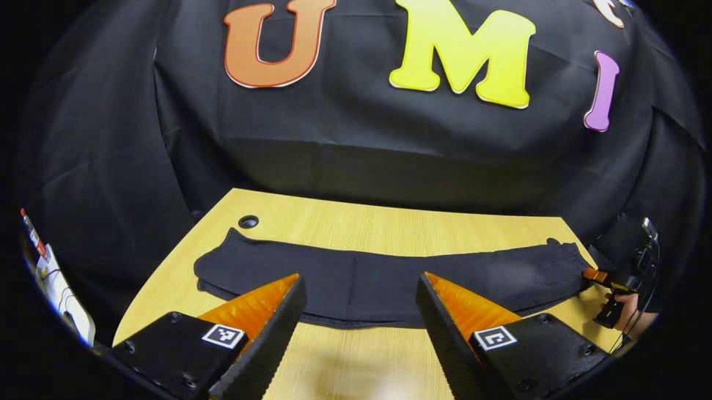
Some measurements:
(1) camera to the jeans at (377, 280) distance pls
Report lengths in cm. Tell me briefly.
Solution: 40.6 centimeters, roughly.
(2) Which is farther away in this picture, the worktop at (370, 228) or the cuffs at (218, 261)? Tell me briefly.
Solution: The worktop, I'd say.
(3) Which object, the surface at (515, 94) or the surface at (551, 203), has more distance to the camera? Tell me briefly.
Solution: Looks like the surface at (551, 203).
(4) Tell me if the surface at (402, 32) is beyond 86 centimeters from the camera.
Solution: No
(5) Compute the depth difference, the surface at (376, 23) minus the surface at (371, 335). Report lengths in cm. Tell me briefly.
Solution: Depth difference is 8.5 centimeters.
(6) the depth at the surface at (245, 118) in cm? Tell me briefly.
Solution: 55.2 centimeters.
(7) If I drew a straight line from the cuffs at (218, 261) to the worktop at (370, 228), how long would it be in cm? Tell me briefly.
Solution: 35.3 centimeters
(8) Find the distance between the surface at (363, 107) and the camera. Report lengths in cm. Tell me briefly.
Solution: Roughly 51.5 centimeters from the viewpoint.
